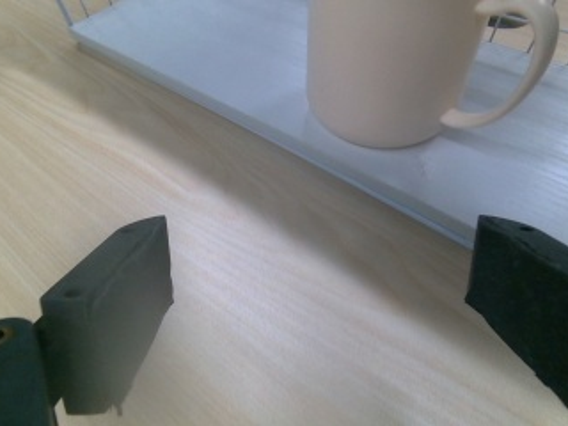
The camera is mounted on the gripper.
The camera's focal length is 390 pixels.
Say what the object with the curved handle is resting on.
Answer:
The mug is resting on a whitish-grey board with thin wires along its edges.
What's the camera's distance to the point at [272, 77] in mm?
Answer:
251 mm
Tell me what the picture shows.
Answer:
A close view from a gripper with dark fingers, facing a beige mug on a pale board over a light wooden surface.
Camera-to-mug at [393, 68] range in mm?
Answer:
163 mm
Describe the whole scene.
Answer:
A plain beige mug, cut off by the top of the photo, stands on a whitish-grey board with thin wires at its edges. The board is above a light wood-grain surface, and its edge runs diagonally across the view. Two dark gripper fingers reach in from the left and right sides.
